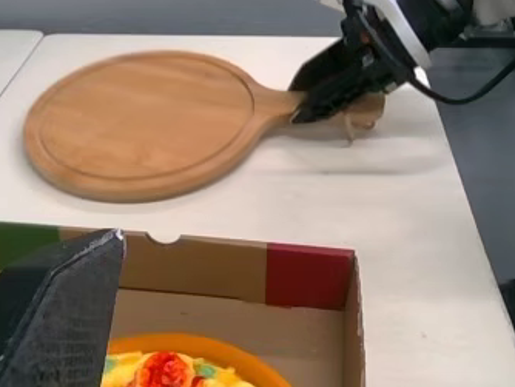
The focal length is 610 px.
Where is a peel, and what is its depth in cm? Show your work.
Position in the image: (156, 121)
Edge pixels: (23, 126), (286, 126)
Size in pixels = 286 - 23 = 263 px
Actual size ~ 20.8 cm
Distance = focal length * actual size / size in pixels = 610 * 20.8 / 263 = 48.2 cm
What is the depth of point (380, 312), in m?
0.353
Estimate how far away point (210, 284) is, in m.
0.350
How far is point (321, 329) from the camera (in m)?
0.342
